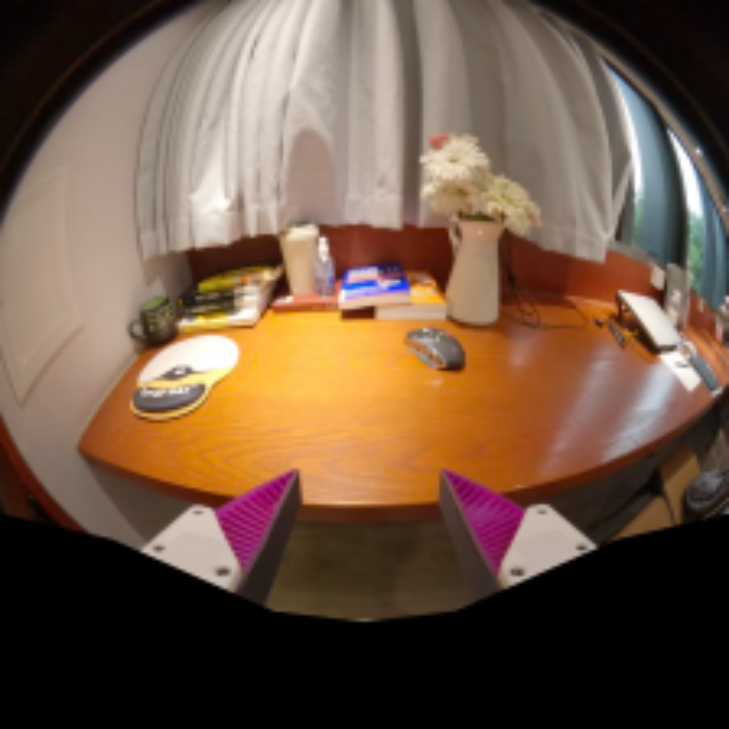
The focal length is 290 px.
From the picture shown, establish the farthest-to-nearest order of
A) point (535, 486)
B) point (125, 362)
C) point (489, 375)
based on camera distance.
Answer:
1. point (125, 362)
2. point (489, 375)
3. point (535, 486)

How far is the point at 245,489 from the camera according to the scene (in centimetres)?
27.4

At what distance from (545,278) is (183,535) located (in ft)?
3.15

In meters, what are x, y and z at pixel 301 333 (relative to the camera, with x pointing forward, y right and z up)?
(0.552, -0.127, 0.059)

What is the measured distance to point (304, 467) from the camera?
1.001 ft

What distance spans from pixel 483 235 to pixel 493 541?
0.53 metres

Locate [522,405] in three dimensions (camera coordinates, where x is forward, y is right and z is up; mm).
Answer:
(372, 232, -61)

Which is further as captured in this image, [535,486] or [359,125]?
[359,125]

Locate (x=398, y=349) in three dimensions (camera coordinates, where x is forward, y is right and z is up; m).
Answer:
(0.496, 0.059, 0.024)

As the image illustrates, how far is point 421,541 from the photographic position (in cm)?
94.7

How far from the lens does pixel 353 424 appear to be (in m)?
0.36

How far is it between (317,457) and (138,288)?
590 mm

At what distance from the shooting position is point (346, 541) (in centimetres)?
96.0

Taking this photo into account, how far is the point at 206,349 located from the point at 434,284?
1.730 feet

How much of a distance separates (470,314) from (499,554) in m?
0.54

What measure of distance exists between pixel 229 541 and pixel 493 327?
1.962ft

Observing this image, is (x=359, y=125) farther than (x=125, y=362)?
Yes

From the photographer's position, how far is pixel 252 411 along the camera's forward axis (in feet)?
1.24

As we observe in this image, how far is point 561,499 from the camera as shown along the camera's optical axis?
3.253ft

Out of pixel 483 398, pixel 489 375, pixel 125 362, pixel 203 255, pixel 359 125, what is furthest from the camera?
pixel 203 255

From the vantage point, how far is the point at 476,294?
53.4 cm

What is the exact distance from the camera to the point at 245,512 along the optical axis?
10.1cm
